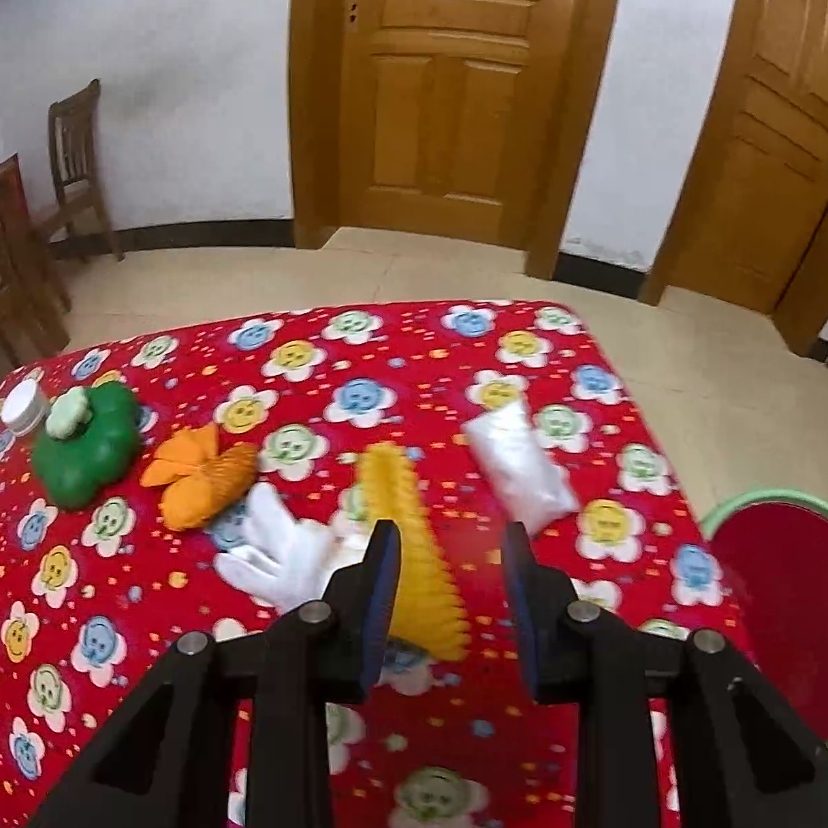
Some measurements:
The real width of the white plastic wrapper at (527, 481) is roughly 1.2 inches.
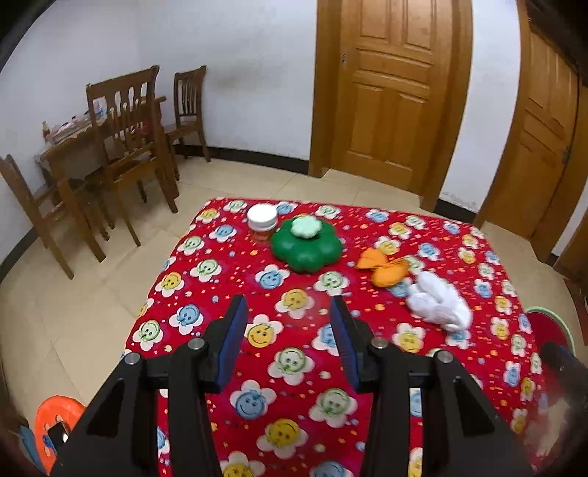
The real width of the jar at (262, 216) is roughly 1.6 inches.
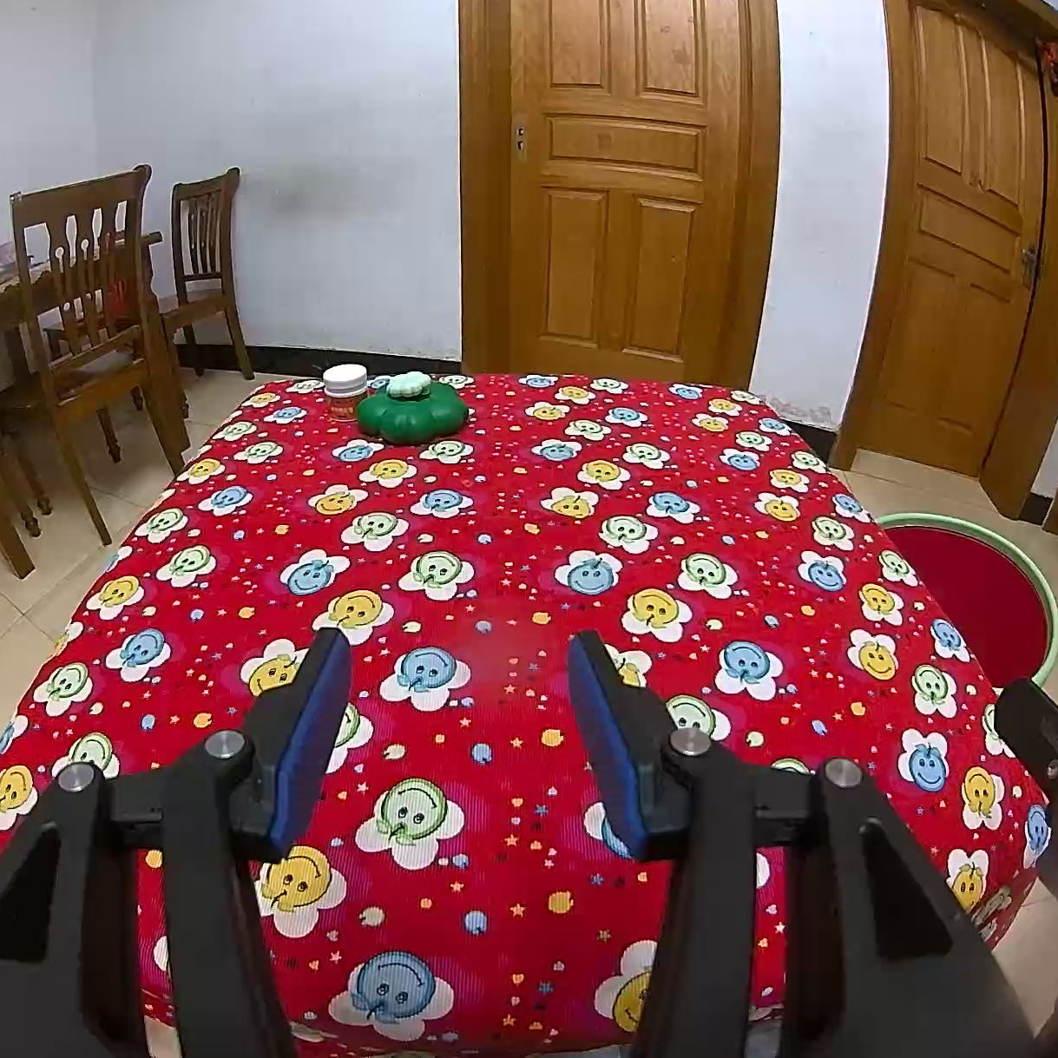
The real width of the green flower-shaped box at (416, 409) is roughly 3.5 inches.
